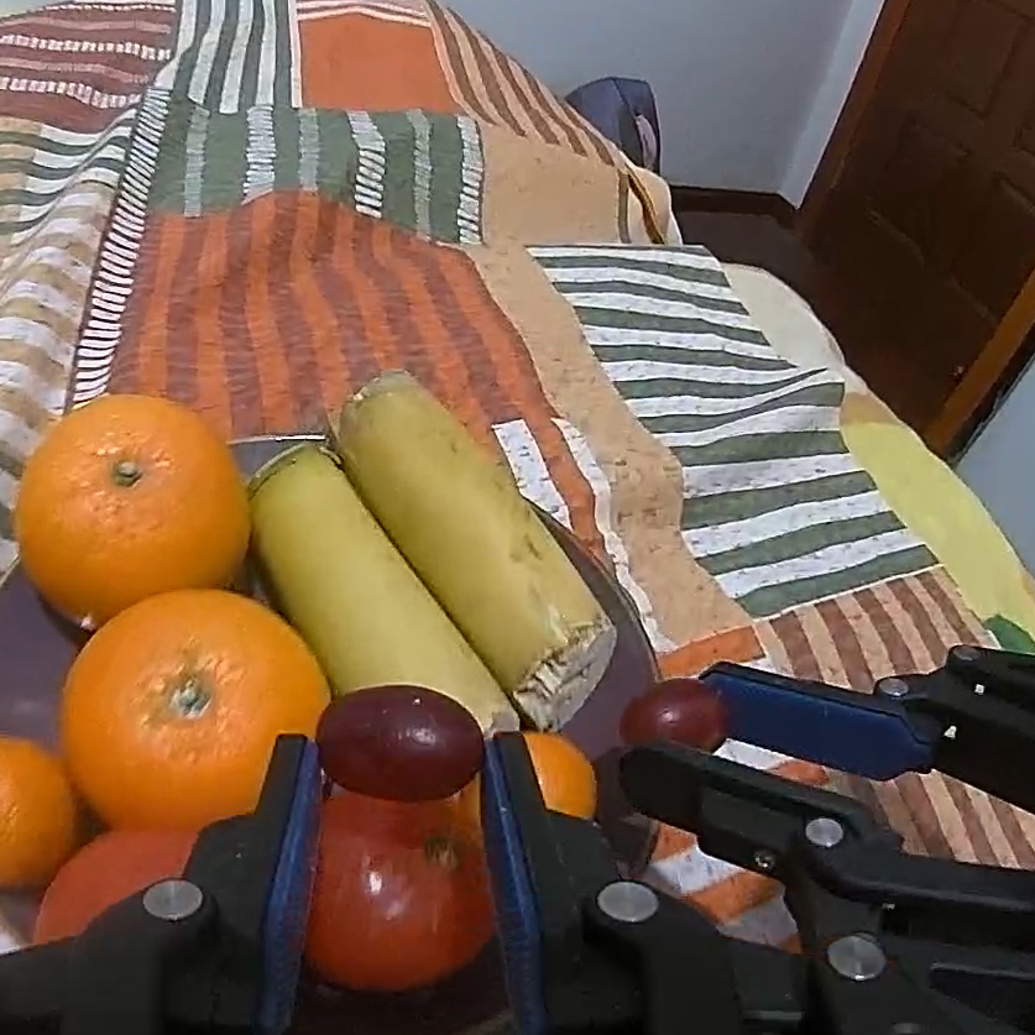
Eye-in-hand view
Suppose something hits the small orange @ <132, 495> on the side opposite the dark red grape @ <407, 746>. Does the small orange @ <132, 495> move right or left in the image?
Right.
The red fruit @ <401, 913> is not as close as the small orange @ <132, 495> to which side edge of the photo, right or left?
Left.
Turn the image a quarter turn counterclockwise. Which of the red fruit @ <401, 913> or the dark red grape @ <407, 746> would then be further left?
The dark red grape.
If a horizontal line swept up the image from its bottom edge, which would it touch first, the dark red grape @ <407, 746> or the red fruit @ <401, 913>?
The red fruit.
